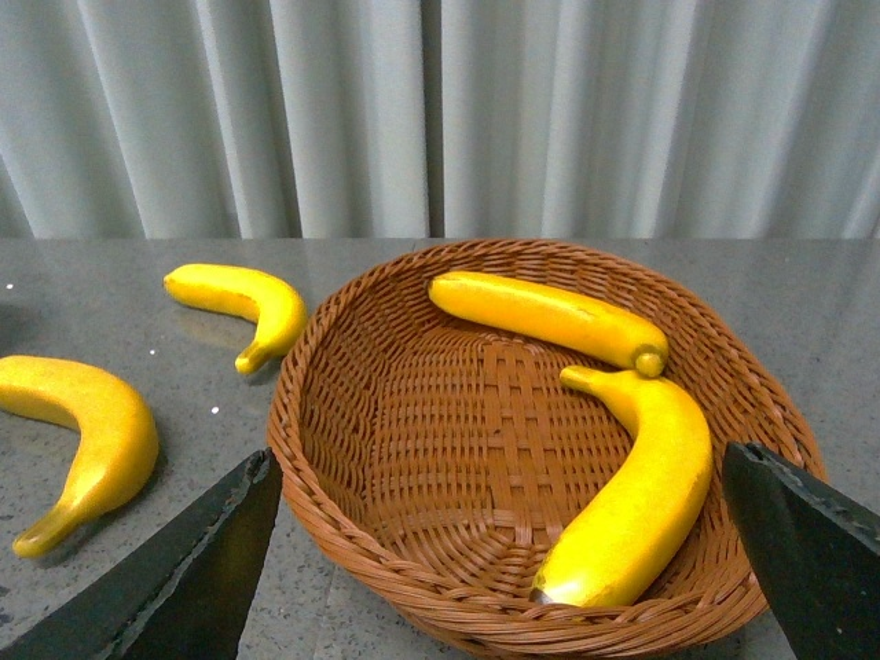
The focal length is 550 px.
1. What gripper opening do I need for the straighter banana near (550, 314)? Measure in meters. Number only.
0.038
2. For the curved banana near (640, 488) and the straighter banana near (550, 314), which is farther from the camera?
straighter banana
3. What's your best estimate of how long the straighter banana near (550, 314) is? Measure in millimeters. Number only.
175
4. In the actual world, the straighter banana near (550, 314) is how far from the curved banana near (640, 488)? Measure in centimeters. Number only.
16.6
